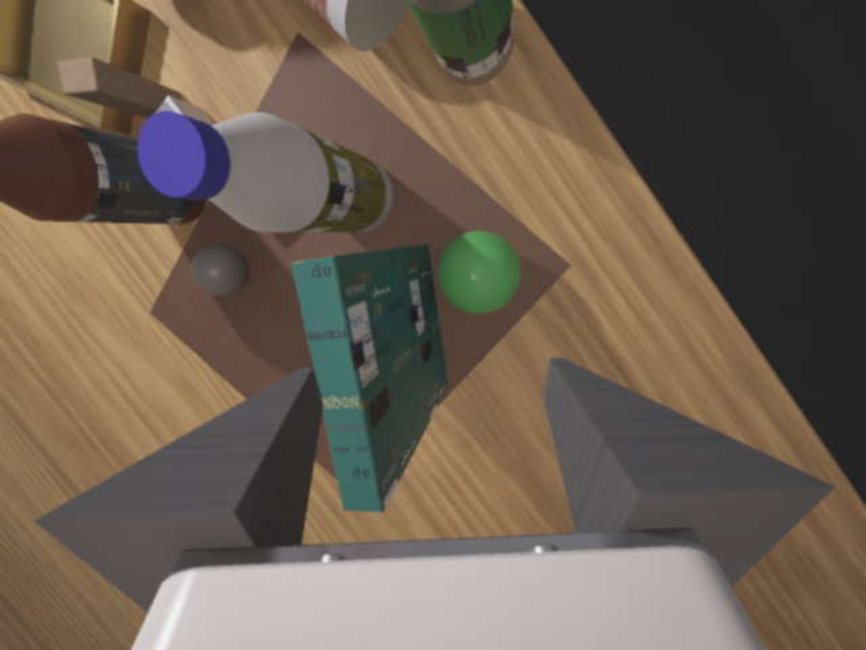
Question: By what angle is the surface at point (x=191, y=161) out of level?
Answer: 0 degrees

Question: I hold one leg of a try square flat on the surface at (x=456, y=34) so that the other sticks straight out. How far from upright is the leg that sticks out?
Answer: 90 degrees

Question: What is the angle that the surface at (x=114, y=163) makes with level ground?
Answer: 90 degrees

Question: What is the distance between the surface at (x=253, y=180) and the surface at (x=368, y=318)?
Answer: 77 millimetres

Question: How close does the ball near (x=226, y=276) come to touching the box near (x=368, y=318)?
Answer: 133 millimetres

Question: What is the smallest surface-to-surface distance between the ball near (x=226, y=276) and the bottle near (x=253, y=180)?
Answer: 81 millimetres

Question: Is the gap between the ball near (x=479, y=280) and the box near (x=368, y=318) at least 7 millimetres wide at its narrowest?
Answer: yes

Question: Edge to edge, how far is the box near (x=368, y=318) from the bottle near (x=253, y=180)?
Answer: 26 millimetres

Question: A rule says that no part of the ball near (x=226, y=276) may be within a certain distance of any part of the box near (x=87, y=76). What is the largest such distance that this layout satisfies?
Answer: 107 millimetres

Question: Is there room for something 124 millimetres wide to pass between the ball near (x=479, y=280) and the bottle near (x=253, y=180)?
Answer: no

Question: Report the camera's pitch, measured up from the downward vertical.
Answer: 19 degrees

